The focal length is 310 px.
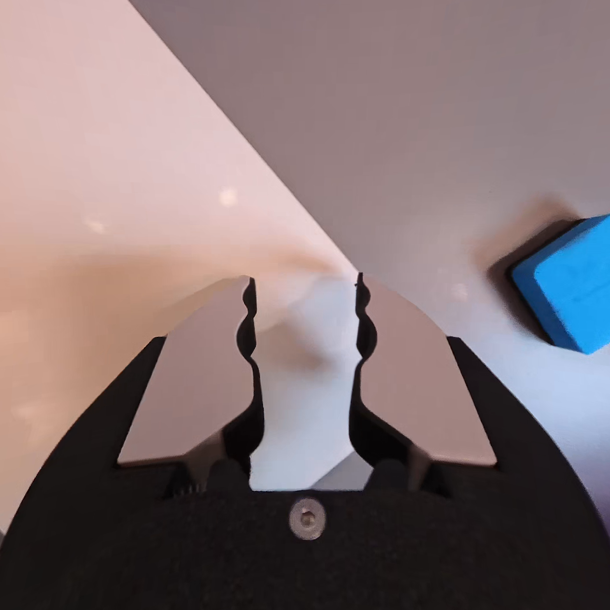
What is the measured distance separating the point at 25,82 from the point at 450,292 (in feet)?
0.757

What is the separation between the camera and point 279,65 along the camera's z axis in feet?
0.487

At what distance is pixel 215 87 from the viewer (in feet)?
0.490

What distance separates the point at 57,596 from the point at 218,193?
14.6 centimetres

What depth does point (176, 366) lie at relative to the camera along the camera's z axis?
83mm

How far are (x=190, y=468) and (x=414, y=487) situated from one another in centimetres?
4.7

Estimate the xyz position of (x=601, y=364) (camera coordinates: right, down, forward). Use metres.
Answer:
(0.153, 0.030, 0.161)

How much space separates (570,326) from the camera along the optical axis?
13.9cm

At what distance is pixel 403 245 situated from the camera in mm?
157

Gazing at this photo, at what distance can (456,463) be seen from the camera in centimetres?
6.2

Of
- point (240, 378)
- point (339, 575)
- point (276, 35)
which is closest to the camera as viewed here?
point (339, 575)

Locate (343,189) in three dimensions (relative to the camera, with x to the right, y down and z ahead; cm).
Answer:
(1.9, -5.8, 15.4)

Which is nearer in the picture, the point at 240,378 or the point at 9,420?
the point at 240,378

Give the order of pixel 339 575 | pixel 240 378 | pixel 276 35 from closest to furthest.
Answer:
pixel 339 575 < pixel 240 378 < pixel 276 35

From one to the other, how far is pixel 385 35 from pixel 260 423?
0.589ft

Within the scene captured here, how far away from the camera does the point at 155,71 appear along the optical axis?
148 millimetres

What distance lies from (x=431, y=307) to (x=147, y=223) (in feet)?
0.488

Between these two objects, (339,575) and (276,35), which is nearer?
(339,575)

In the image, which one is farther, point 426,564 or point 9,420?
point 9,420

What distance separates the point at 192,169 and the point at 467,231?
0.459 feet

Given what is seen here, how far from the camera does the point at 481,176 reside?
0.153 meters

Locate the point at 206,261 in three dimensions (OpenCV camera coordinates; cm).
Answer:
(-4.9, -2.3, 15.7)

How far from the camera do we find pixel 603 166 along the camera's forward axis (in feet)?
0.499
